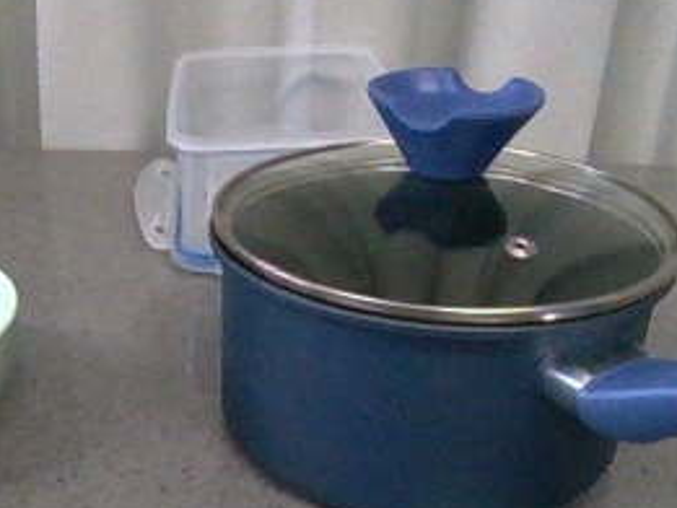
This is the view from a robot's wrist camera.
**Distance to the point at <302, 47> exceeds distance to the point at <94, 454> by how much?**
34.0 centimetres.

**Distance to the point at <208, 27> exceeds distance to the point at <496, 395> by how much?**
41.5 centimetres.

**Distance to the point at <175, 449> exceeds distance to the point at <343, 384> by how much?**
5.9 centimetres.

